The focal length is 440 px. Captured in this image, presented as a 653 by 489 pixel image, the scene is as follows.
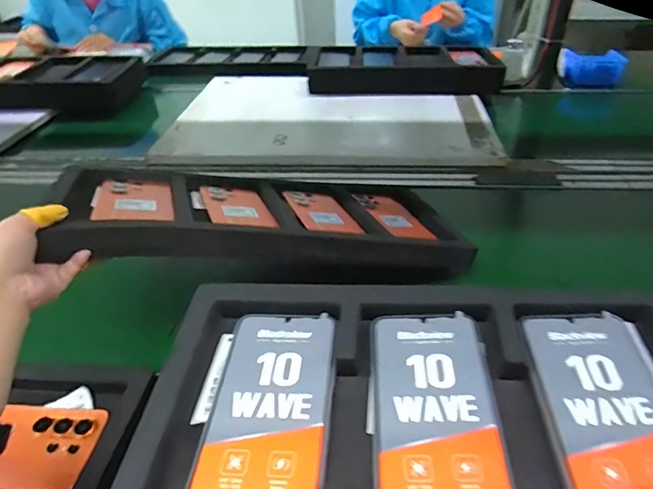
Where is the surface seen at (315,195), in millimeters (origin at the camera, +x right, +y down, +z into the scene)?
(-14, -74, 666)

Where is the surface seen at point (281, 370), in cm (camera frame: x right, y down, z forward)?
(-3.1, 8.9, 31.8)

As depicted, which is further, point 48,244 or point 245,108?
point 245,108

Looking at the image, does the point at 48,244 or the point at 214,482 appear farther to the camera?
the point at 48,244

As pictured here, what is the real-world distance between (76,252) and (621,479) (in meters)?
0.446

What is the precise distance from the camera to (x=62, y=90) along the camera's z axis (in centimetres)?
112.8

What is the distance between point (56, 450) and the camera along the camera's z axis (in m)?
0.422

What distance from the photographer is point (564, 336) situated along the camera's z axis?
311mm

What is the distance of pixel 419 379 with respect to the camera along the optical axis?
0.301 meters

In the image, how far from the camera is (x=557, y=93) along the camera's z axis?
109.1 centimetres

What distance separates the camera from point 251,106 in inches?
44.34

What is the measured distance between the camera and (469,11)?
4.550 ft

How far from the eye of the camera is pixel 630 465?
247 millimetres

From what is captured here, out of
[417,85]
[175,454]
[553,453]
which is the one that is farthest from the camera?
[417,85]

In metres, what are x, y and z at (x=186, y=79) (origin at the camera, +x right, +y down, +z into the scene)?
(-0.409, -0.488, 1.343)

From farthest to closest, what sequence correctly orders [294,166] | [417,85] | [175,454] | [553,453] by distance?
[417,85] > [294,166] > [175,454] > [553,453]

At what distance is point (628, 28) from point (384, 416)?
2.778 m

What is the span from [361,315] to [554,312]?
0.147 m

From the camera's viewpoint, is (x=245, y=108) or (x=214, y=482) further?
(x=245, y=108)

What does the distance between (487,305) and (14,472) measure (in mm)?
431

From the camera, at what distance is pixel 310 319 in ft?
1.142

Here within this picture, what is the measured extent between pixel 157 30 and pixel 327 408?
5.840 feet

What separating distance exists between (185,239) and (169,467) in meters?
0.239
